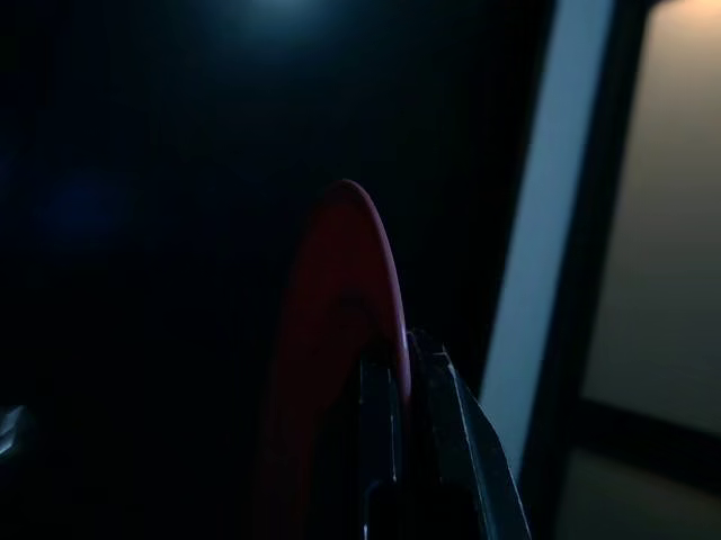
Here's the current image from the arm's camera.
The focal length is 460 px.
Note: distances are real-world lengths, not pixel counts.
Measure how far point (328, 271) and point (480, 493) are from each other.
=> 11.1 centimeters
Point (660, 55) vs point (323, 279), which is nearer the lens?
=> Point (323, 279)
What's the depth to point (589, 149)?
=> 91.7 centimeters
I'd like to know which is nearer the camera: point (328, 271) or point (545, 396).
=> Point (328, 271)
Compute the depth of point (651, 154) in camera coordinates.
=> 82.8 centimeters
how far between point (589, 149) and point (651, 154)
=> 11.8 centimeters
